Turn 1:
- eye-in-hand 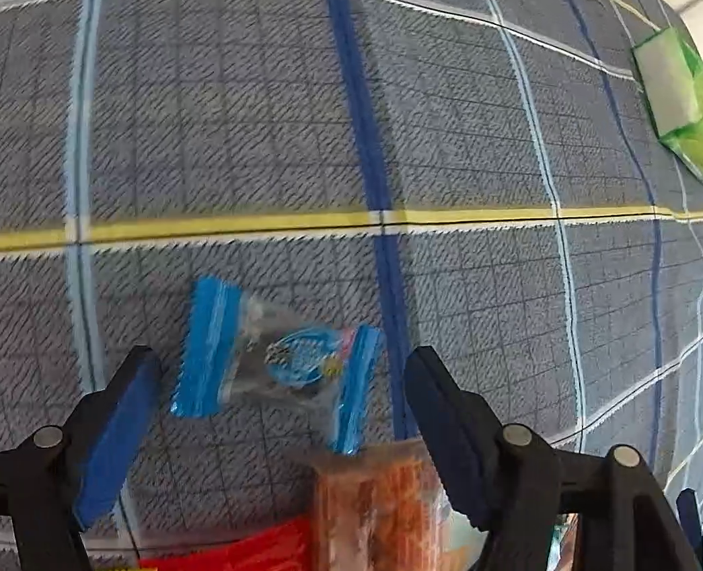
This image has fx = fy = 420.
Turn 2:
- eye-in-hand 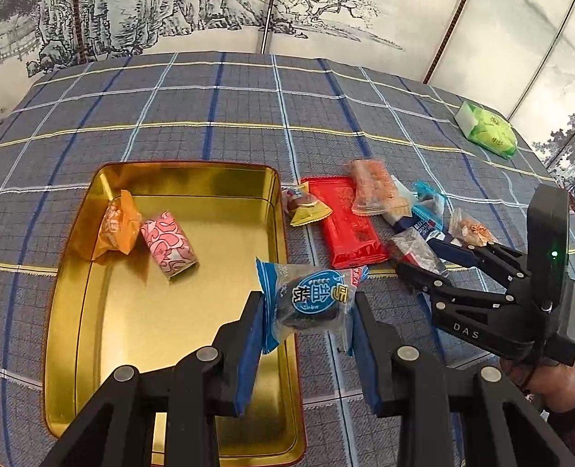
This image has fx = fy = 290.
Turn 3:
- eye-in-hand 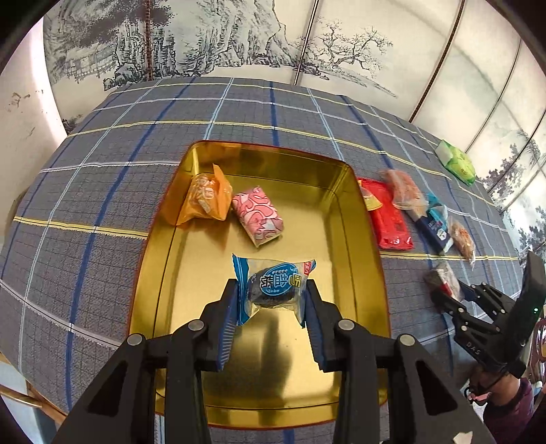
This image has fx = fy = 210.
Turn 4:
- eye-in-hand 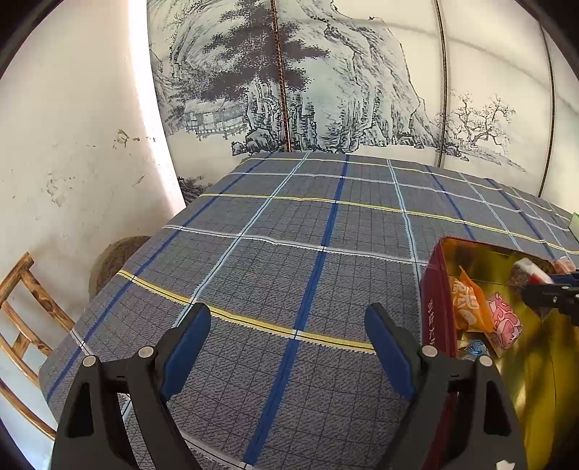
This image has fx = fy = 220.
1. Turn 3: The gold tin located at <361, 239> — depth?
7.3 inches from the camera.
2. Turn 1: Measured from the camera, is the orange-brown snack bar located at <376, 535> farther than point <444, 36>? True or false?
False
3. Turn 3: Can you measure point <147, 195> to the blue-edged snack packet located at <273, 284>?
I'd say 7.3 inches.
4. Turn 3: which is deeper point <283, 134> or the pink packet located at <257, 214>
point <283, 134>
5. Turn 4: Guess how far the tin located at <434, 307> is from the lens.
The depth is 5.3 inches.
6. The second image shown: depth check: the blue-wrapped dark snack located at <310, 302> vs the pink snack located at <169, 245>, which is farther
Looks like the pink snack.
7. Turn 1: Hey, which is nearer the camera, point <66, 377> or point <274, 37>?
Pretty sure it's point <66, 377>.
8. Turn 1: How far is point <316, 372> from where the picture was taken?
Its depth is about 5.0 inches.
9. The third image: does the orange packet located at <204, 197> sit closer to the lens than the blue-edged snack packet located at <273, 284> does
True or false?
False
